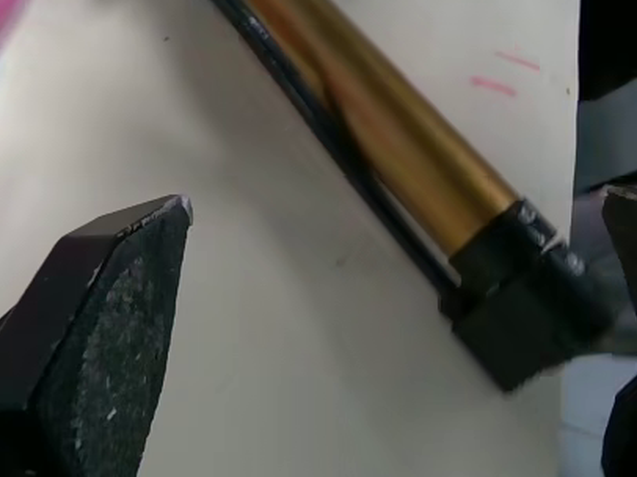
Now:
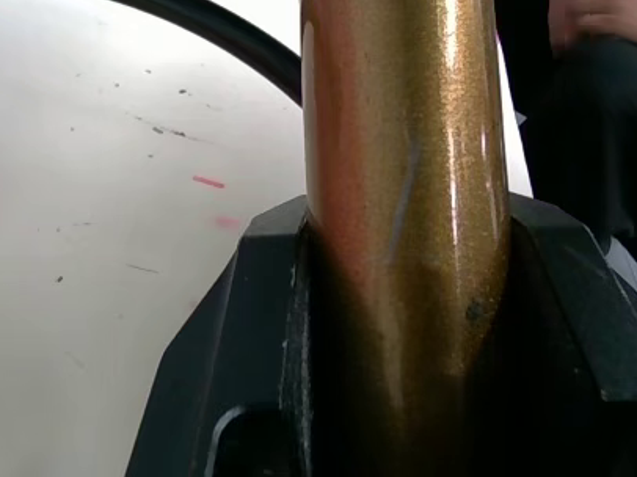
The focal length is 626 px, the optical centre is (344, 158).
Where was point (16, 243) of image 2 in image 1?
[129, 20]
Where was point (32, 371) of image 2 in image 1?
[148, 113]
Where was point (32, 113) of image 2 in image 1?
out of view
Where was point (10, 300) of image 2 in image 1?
[129, 63]
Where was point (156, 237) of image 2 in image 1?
hidden
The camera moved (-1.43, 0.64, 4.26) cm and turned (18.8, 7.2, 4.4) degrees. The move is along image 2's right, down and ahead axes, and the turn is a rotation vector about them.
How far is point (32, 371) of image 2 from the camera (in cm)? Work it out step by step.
Match in image 1: (148, 113)
Lens distortion: small
With the camera's turn undone = (148, 113) rotated by (-18.8, -7.2, -4.4) degrees = (53, 345)
Parallax in y = 345 - 371 = -26 px
Pixels from centre = 345 - 158 = 187 px
Depth = (focal length * move down - pixels from centre * move ahead) / parallax = (626 * 0.64 - 187 * 4.26) / (-26) = (400.64 - 796.62) / (-26) = -395.98 / (-26) = 15.2 cm
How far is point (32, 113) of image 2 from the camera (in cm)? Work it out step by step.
Match in image 1: out of view, so can't triangulate
Depth ≈ 21.7 cm
